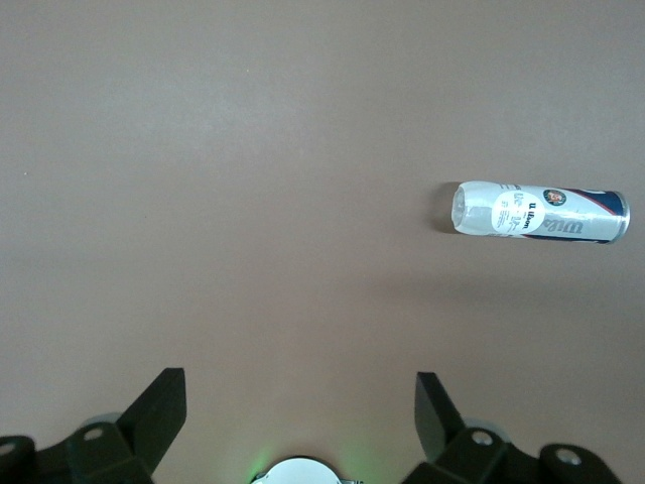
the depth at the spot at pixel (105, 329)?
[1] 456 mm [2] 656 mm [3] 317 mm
2
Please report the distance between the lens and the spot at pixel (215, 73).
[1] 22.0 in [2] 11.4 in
1
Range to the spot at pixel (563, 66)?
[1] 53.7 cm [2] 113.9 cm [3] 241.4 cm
1
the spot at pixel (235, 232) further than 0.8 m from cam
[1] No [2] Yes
1
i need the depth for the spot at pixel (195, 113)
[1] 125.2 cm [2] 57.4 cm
2
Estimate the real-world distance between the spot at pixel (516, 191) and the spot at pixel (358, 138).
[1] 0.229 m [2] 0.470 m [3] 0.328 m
1
